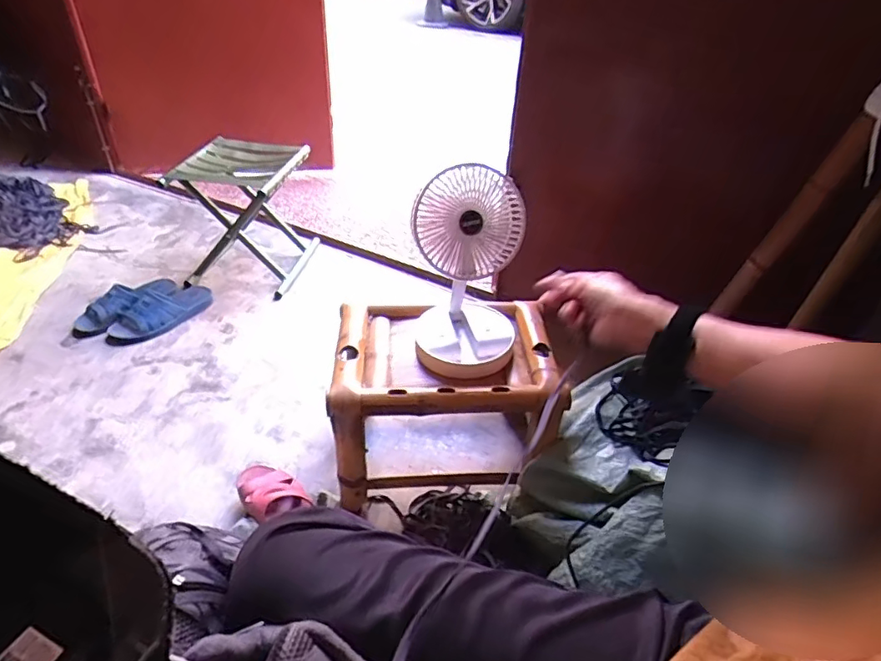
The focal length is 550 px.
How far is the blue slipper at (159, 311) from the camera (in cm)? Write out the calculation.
Edge pixels: (108, 343), (204, 287)
True size across the view ≈ 26.9 cm
Apparent size = sqrt((204 - 108)^2 + (343 - 287)^2) = 111 px
Depth = focal length * true size / apparent size = 550 * 26.9 / 111 = 133.3 cm
